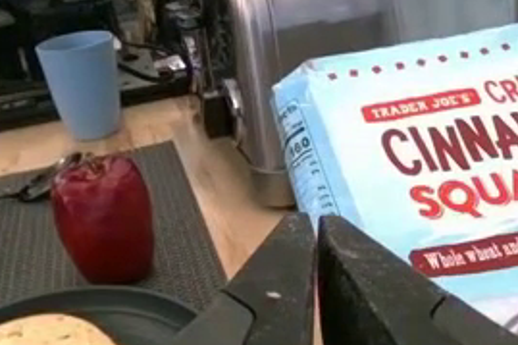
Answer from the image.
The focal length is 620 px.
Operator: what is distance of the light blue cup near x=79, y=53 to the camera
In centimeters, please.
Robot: 61.4 cm
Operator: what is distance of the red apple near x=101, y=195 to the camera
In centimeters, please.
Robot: 37.5 cm
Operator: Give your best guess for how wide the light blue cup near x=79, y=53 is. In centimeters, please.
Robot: 7.0 cm
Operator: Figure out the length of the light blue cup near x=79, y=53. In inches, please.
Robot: 4.7 in
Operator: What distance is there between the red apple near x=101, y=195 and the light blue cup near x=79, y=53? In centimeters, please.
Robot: 27.9 cm
